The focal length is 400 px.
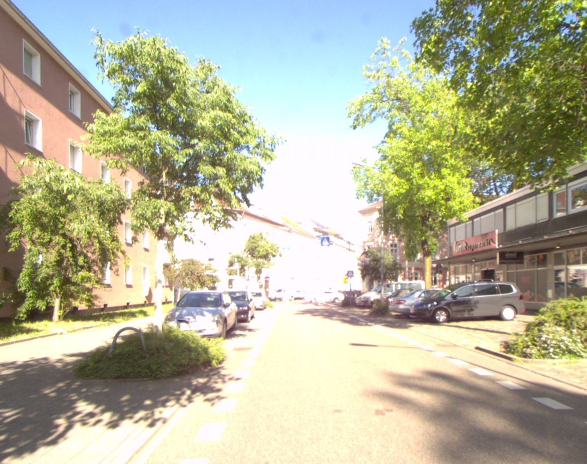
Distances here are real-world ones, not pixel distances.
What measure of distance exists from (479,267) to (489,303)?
1433cm

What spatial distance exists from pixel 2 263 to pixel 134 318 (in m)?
5.87

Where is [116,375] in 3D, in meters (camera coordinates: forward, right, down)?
(6.59, -3.02, 2.45)

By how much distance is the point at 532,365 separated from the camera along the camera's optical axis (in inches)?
324

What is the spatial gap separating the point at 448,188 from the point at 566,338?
12.7 metres

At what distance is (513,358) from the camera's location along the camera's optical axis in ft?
28.7

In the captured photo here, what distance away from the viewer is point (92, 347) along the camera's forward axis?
10707 millimetres

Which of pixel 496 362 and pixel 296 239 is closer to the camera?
pixel 496 362

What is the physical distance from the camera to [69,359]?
9.01 m

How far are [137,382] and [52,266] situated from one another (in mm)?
8649

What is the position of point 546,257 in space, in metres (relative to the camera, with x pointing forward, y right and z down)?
(21.92, 13.89, 1.48)

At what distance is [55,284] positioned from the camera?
14.3 meters

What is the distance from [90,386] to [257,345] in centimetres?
552

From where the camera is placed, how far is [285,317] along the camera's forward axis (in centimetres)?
2138

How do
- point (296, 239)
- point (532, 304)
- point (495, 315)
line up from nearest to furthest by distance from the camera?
1. point (495, 315)
2. point (532, 304)
3. point (296, 239)

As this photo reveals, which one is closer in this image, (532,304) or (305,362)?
(305,362)

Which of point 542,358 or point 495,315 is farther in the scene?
point 495,315

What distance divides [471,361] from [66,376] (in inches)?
335

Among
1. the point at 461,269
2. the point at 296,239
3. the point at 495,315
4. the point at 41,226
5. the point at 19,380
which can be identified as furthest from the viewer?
the point at 296,239

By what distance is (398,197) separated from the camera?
21.0m

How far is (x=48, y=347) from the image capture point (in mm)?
10608

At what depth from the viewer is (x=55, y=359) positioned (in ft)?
29.1

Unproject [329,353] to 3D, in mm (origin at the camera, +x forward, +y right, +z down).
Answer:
(9642, 913, 3021)
